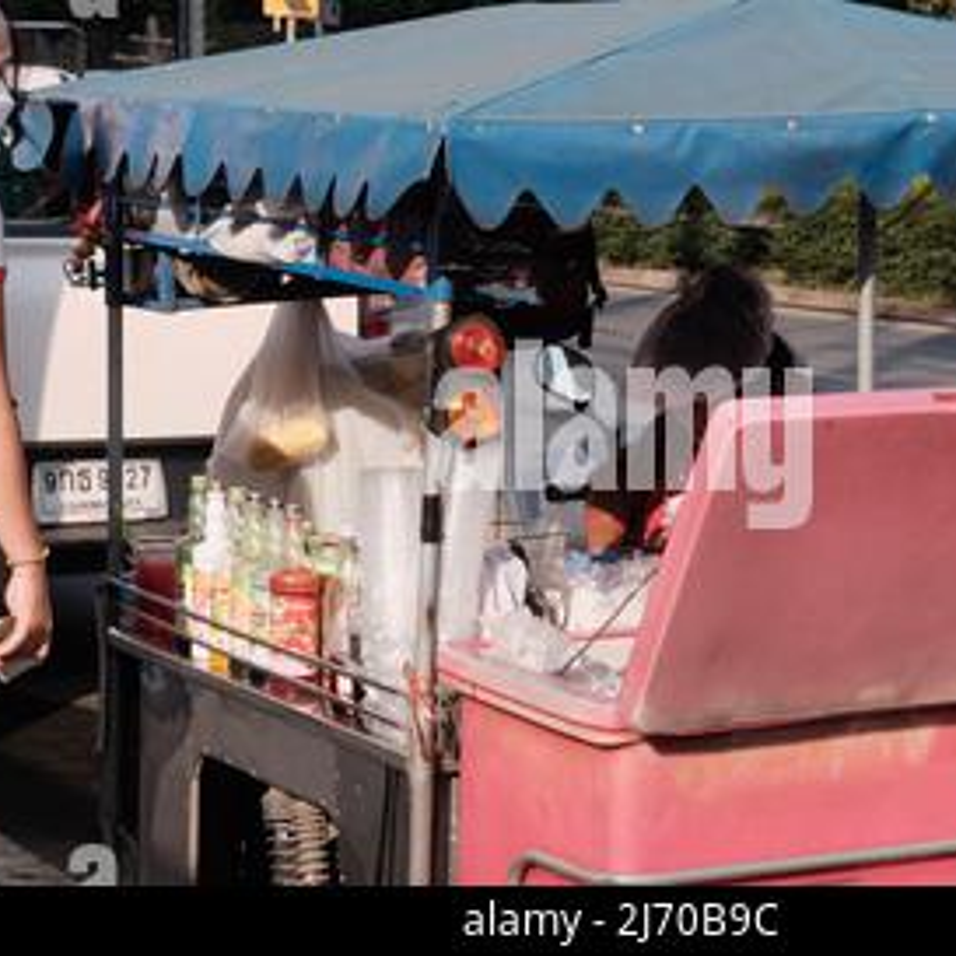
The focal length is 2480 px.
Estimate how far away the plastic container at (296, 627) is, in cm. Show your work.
Edge pixels: (296, 566), (296, 702)
Real size ≈ 25.7 cm
Apparent size = 702 - 566 = 136 px
Distance from the camera = focal length × real size / apparent size = 2480 × 25.7 / 136 = 468.6 cm
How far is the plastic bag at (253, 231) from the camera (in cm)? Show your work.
Edge pixels: (202, 236), (317, 236)
Real size ≈ 22.0 cm
Apparent size = 317 - 202 = 115 px
Distance from the camera = focal length × real size / apparent size = 2480 × 22.0 / 115 = 474.4 cm
